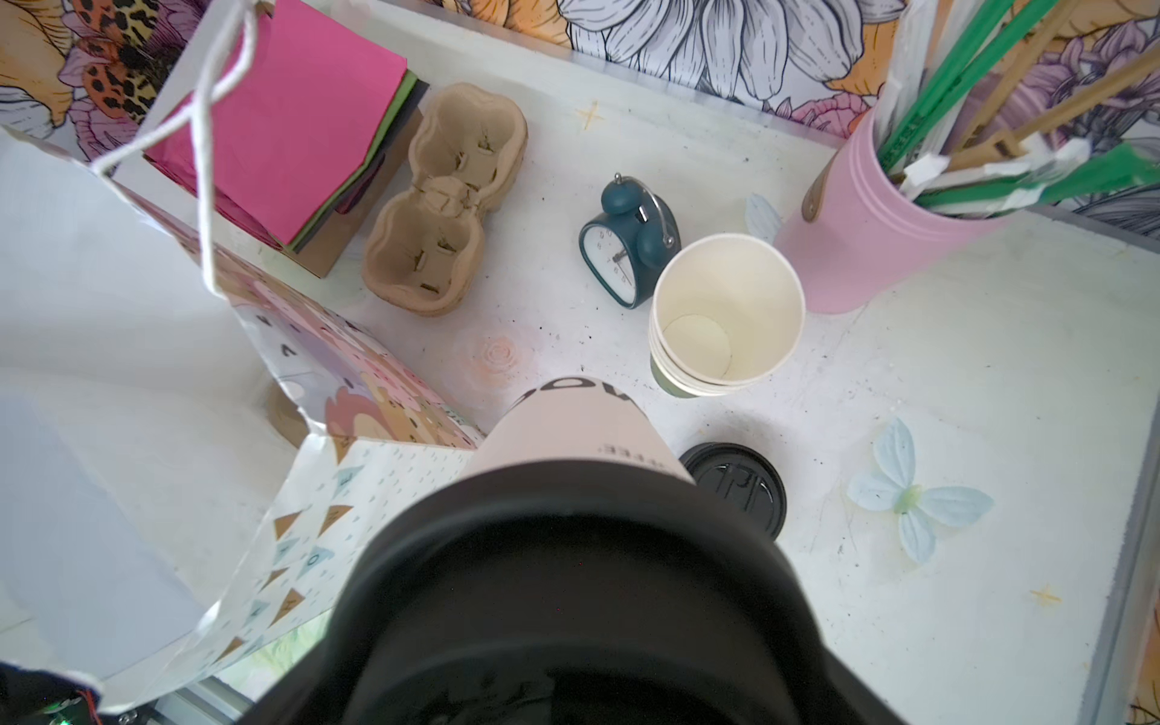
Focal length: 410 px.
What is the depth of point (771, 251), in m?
0.240
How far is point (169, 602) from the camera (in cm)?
18.1
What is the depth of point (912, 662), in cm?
34.4
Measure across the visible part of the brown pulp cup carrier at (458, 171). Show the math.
True size ≈ 21.2 cm
Edge pixels: (399, 306), (493, 94)
Apparent size = √((493 - 399)² + (306 - 94)²) = 232 px
